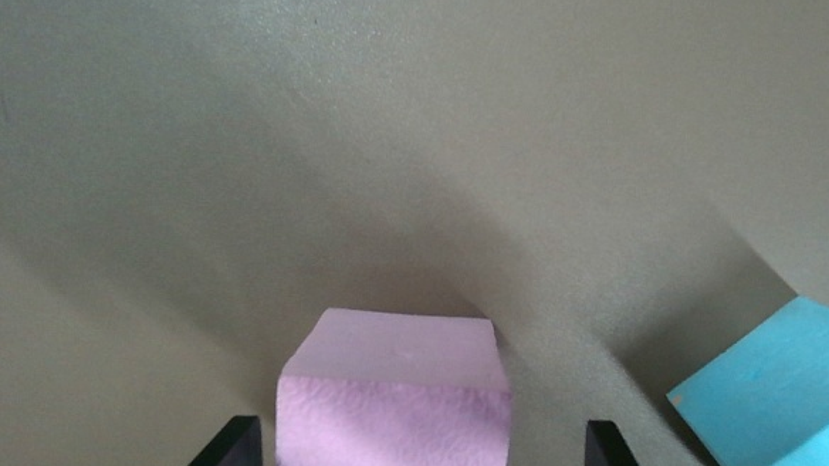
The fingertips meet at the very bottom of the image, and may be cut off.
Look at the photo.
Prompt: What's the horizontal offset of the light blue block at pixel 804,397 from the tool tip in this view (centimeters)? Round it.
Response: 11 cm right

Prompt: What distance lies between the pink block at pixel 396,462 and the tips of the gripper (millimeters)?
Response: around 30 mm

